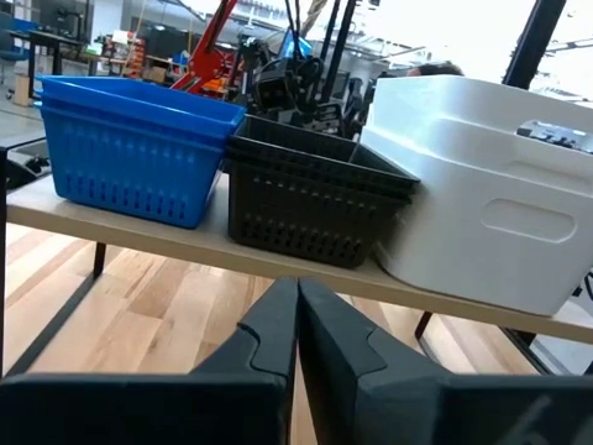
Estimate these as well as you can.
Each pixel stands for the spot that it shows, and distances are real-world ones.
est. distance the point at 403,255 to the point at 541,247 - 3.2 inches
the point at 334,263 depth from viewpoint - 10.3 inches
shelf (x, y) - 276,258
